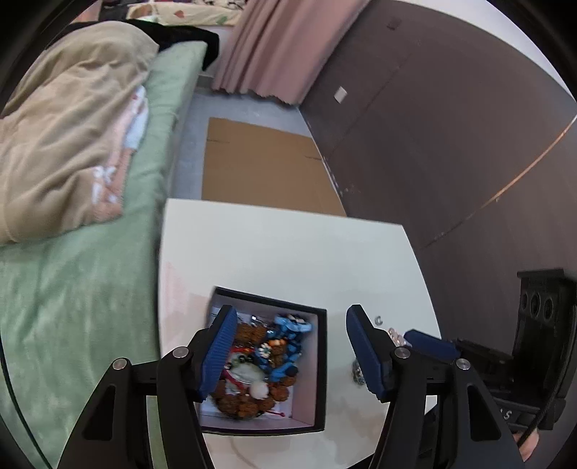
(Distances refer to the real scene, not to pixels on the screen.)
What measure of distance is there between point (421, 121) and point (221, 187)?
87.2cm

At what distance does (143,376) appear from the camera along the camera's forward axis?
0.061 m

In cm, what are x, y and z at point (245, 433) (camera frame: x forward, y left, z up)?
(12.1, 3.3, -13.6)

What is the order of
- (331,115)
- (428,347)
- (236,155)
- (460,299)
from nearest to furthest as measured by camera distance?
1. (428,347)
2. (460,299)
3. (236,155)
4. (331,115)

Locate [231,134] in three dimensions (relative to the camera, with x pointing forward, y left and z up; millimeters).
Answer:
(1051, 315, 630)

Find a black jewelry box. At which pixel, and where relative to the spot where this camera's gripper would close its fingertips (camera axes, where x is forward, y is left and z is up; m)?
(321, 364), offset (0.049, -0.028, -0.067)

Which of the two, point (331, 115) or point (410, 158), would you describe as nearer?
point (410, 158)

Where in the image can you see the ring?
(378, 319)

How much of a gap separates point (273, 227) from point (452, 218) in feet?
2.163

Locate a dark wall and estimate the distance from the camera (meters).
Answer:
[450,126], 0.555 meters

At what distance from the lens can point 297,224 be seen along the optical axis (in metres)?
0.315

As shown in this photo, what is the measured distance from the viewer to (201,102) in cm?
109.3

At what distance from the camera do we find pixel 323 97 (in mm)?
1241

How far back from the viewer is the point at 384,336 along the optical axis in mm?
87

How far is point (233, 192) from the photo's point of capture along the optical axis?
87.4 centimetres

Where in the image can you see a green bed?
[72, 289]

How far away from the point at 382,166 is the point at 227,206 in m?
0.842

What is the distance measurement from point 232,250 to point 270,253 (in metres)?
0.047

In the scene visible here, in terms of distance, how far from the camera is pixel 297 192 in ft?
3.367

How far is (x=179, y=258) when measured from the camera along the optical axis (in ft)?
0.719

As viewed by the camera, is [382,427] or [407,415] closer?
[407,415]
